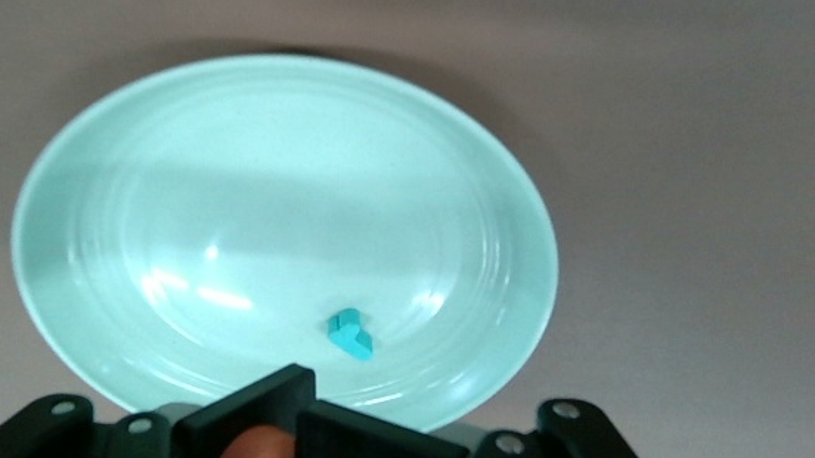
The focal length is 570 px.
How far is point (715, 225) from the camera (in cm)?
22.2
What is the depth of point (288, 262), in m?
0.23
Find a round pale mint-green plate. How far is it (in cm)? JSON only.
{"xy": [232, 201], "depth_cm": 21.4}
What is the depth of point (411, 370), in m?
0.26
